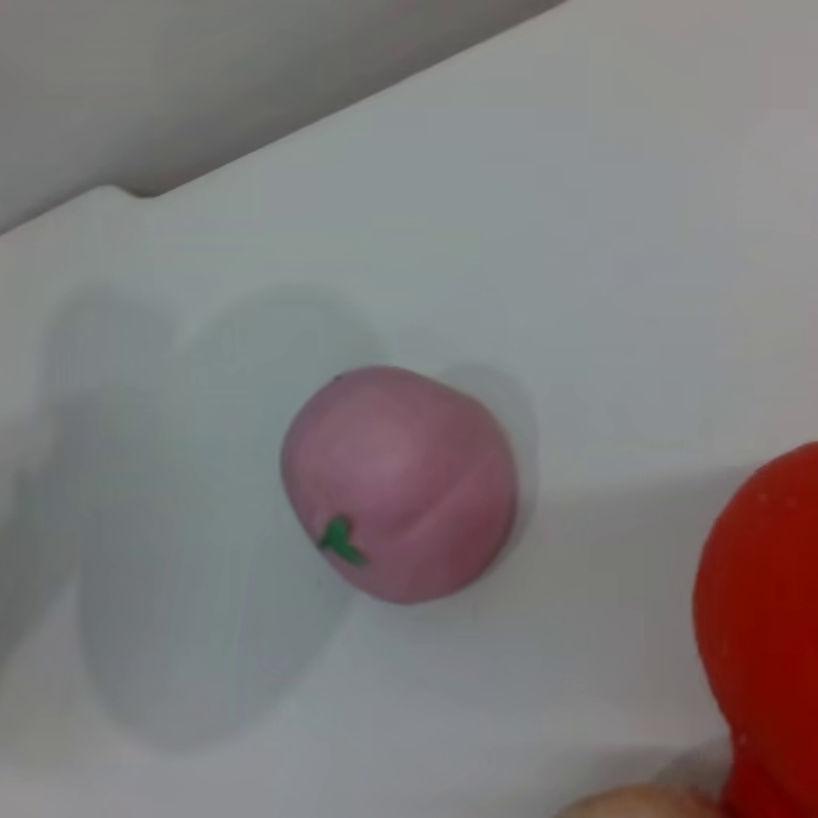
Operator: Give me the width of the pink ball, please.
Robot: 6 centimeters
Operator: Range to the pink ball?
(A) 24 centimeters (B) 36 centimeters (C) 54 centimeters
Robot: (A)
